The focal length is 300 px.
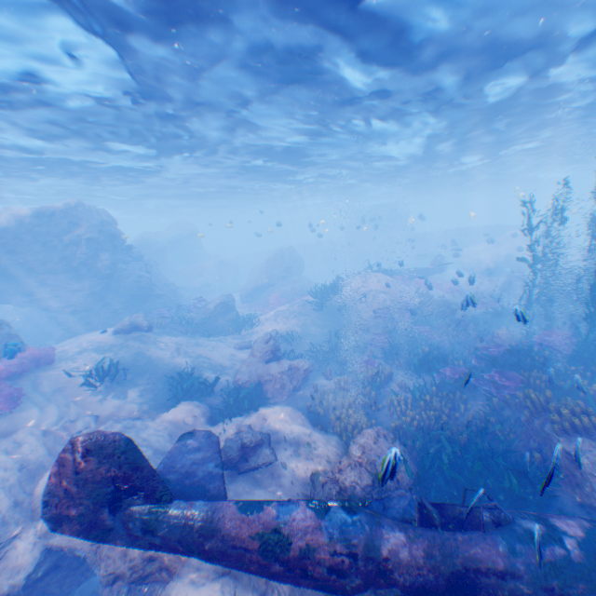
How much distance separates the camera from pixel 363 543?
4766 millimetres

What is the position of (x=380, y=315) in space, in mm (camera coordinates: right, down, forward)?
(5086, 1063, 18391)

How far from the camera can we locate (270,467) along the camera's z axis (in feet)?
26.0

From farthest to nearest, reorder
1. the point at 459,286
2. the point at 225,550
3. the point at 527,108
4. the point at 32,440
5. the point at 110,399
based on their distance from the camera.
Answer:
the point at 459,286
the point at 527,108
the point at 110,399
the point at 32,440
the point at 225,550

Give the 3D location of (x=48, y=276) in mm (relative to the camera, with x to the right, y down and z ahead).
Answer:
(-15870, -1394, 18984)

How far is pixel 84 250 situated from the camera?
64.0ft

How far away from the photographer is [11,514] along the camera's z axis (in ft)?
26.1

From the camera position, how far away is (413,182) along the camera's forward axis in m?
38.3

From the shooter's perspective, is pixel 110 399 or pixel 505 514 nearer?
pixel 505 514

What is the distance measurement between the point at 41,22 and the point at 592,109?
85.0ft

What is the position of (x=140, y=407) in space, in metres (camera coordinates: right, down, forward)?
(-5.97, 4.14, 11.27)

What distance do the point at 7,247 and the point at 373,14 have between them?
2100 centimetres

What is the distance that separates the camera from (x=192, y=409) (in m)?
10.7

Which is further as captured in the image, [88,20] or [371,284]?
[371,284]

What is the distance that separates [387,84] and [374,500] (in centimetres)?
1492

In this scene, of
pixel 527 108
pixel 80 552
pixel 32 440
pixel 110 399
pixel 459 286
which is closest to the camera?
pixel 80 552

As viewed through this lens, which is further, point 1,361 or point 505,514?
point 1,361

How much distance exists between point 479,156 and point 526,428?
85.9 feet

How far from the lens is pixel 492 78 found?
42.2 ft

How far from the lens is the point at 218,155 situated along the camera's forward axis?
2108 centimetres

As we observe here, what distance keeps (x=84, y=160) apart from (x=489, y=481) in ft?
87.8

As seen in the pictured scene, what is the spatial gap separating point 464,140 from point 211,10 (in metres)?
19.9

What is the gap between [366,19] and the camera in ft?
28.9
